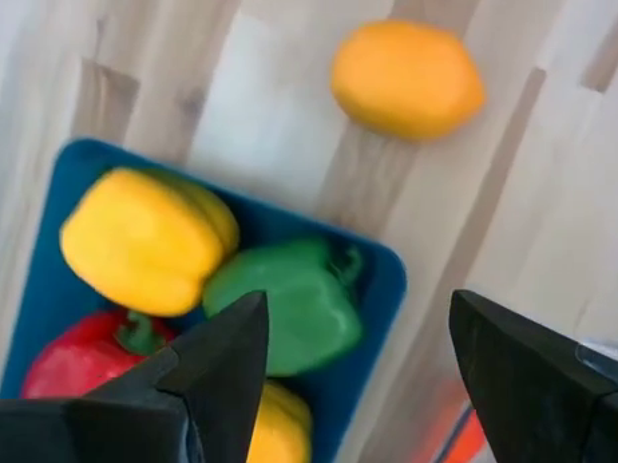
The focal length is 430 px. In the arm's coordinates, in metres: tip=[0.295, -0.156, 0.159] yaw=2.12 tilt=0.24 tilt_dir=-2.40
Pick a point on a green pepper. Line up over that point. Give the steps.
Green pepper: pixel (293, 268)
Going straight down, the gripper lands at: (350, 244)
Gap right in the image ≈ -0.029 m
Gap up in the image ≈ -0.009 m
Image right, in the arm's axes = (cos(yaw), sin(yaw)) = (cos(2.12), sin(2.12)) = (-0.522, 0.853)
Image up, in the arm's axes = (-sin(yaw), cos(yaw)) = (-0.853, -0.522)
Move = gap right × image right + gap up × image up = -0.029 × (-0.522, 0.853) + (-0.009) × (-0.853, -0.522) = (0.023, -0.020) m
Target = tip + move = (0.295, -0.156) + (0.023, -0.020) = (0.318, -0.176) m
Distance to move = √(0.023² + (-0.020)²) = 0.030 m
Lined up already (within 0.02 m)? 0.030 ≥ 0.02, so no
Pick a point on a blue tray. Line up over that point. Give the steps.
Blue tray: pixel (62, 300)
Going straight down, the gripper lands at: (350, 244)
Gap right in the image ≈ -0.170 m
Gap up in the image ≈ -0.035 m
Image right, in the arm's axes = (cos(yaw), sin(yaw)) = (cos(2.12), sin(2.12)) = (-0.522, 0.853)
Image up, in the arm's axes = (-sin(yaw), cos(yaw)) = (-0.853, -0.522)
Move = gap right × image right + gap up × image up = -0.170 × (-0.522, 0.853) + (-0.035) × (-0.853, -0.522) = (0.119, -0.127) m
Target = tip + move = (0.295, -0.156) + (0.119, -0.127) = (0.414, -0.283) m
Distance to move = √(0.119² + (-0.127)²) = 0.174 m
Lined up already (within 0.02 m)? 0.174 ≥ 0.02, so no
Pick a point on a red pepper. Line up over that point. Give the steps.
Red pepper: pixel (111, 339)
Going straight down, the gripper lands at: (350, 244)
Gap right in the image ≈ -0.136 m
Gap up in the image ≈ -0.055 m
Image right, in the arm's axes = (cos(yaw), sin(yaw)) = (cos(2.12), sin(2.12)) = (-0.522, 0.853)
Image up, in the arm's axes = (-sin(yaw), cos(yaw)) = (-0.853, -0.522)
Move = gap right × image right + gap up × image up = -0.136 × (-0.522, 0.853) + (-0.055) × (-0.853, -0.522) = (0.118, -0.087) m
Target = tip + move = (0.295, -0.156) + (0.118, -0.087) = (0.413, -0.243) m
Distance to move = √(0.118² + (-0.087)²) = 0.147 m
Lined up already (within 0.02 m)? 0.147 ≥ 0.02, so no
